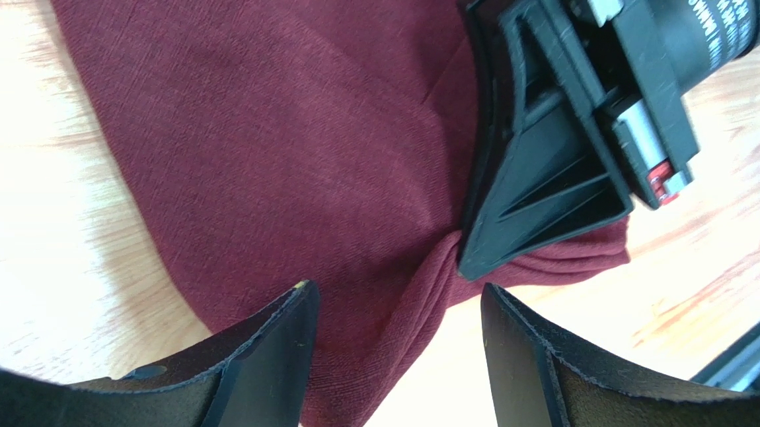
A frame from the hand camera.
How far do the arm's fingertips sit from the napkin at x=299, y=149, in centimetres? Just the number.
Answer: 7.7
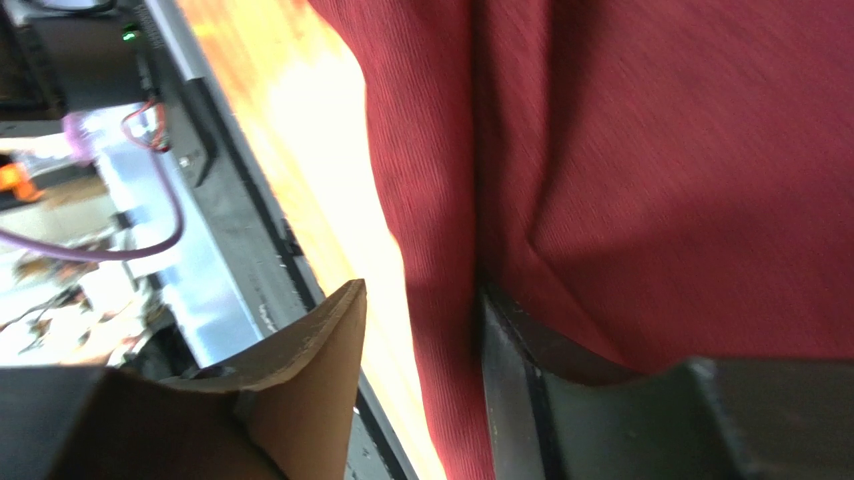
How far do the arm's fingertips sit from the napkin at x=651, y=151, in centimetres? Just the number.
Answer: 8.3
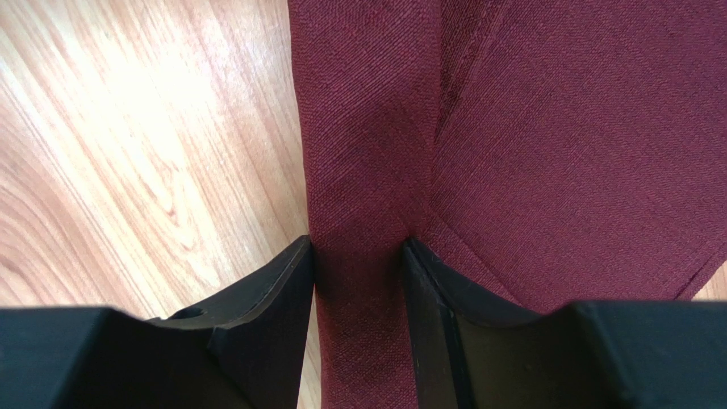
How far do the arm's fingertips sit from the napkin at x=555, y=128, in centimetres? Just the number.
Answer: 9.7
